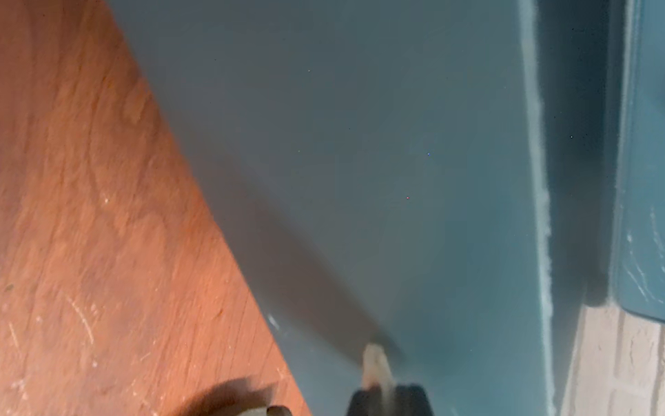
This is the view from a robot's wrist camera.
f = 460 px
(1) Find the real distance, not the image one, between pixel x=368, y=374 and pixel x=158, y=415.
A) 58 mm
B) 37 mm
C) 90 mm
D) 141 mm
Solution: D)
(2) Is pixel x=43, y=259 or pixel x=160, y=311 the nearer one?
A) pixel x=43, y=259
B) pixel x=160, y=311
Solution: A)
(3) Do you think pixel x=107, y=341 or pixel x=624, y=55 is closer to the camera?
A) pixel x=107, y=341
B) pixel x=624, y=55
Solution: B)
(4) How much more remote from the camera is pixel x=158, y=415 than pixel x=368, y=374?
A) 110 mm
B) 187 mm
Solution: A)
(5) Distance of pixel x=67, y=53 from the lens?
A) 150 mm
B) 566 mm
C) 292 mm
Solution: A)
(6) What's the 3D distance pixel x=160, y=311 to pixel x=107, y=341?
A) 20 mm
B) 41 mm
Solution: A)
